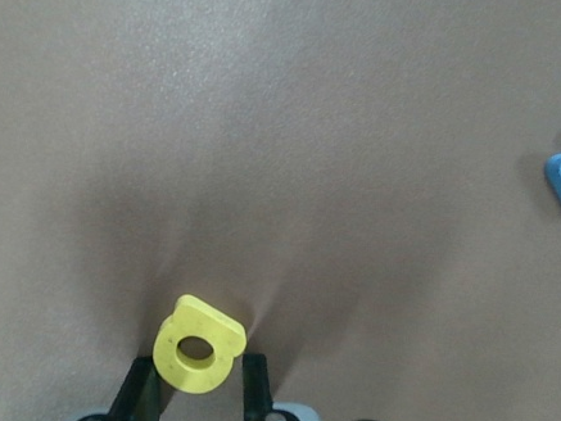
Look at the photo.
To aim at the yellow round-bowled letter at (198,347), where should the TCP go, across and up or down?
0.0 inches left; 0.6 inches up.
